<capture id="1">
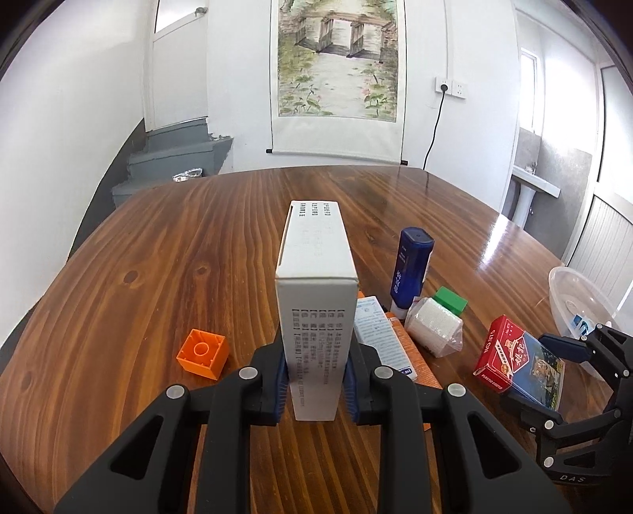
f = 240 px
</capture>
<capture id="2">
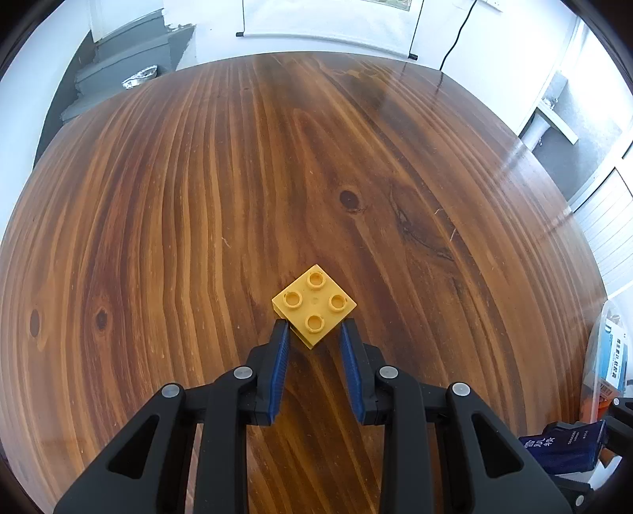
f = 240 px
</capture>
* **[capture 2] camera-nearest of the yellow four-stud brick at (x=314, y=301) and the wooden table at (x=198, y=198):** the yellow four-stud brick
